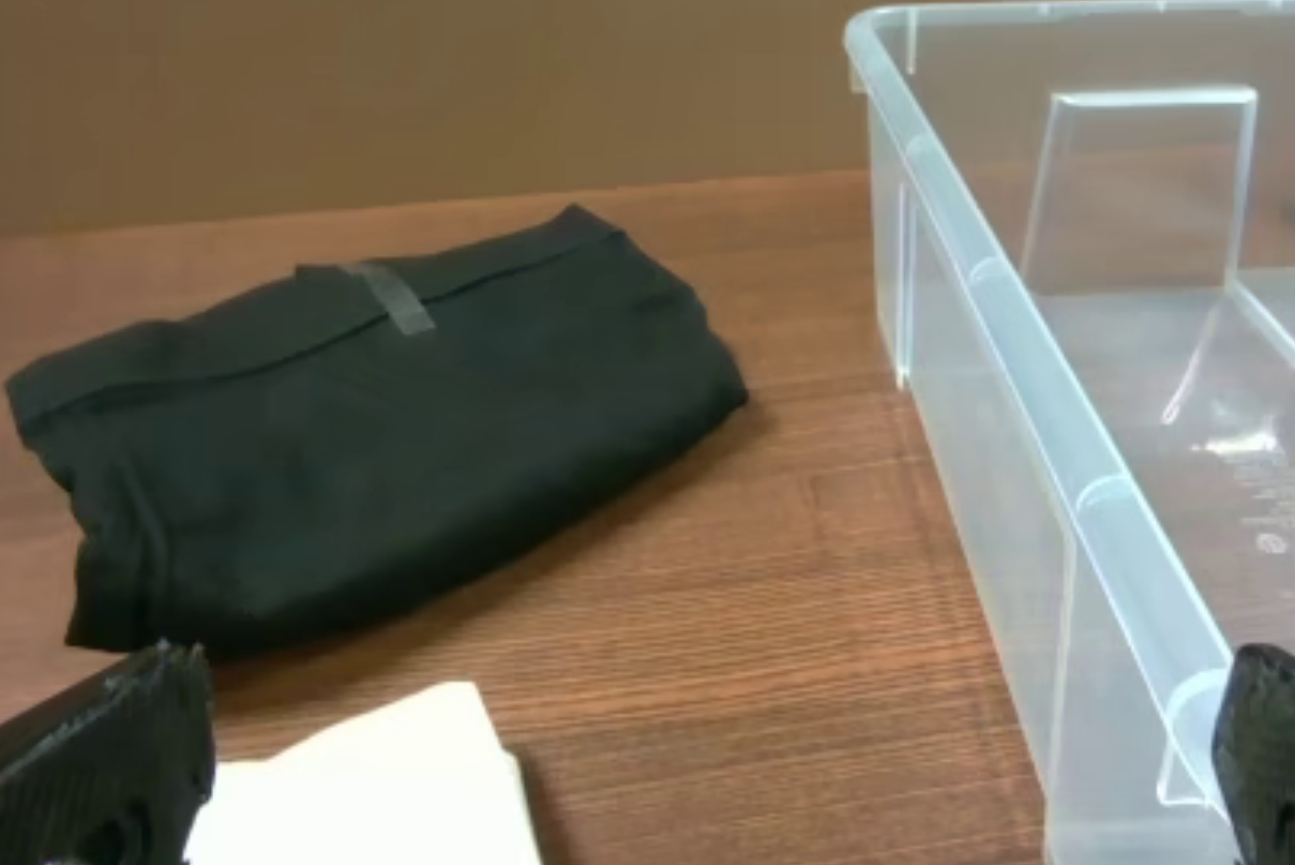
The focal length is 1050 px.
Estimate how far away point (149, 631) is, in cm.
28.6
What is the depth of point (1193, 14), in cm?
43.6
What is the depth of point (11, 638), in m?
0.33
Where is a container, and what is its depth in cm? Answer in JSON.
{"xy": [1187, 274], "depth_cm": 49.5}
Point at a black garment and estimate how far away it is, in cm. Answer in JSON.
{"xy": [310, 455], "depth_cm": 34.3}
